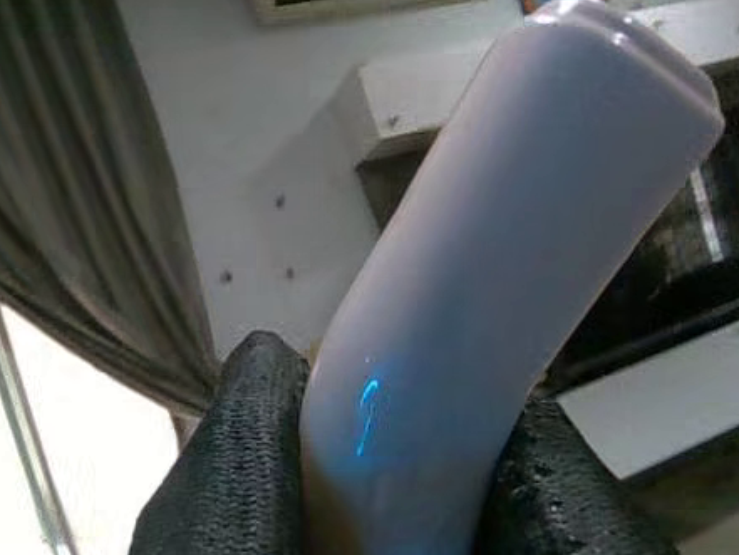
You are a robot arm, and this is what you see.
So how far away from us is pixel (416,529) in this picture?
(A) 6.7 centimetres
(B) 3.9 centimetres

(A) 6.7 centimetres

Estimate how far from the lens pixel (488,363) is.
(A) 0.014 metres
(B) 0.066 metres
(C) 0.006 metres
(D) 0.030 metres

(B) 0.066 metres

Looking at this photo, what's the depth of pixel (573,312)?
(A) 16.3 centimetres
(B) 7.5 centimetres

(B) 7.5 centimetres

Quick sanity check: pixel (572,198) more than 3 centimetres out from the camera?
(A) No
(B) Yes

(B) Yes

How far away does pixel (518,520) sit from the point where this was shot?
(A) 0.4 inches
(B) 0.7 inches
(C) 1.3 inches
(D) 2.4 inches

(D) 2.4 inches

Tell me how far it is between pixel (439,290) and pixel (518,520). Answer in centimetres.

2.2 centimetres.

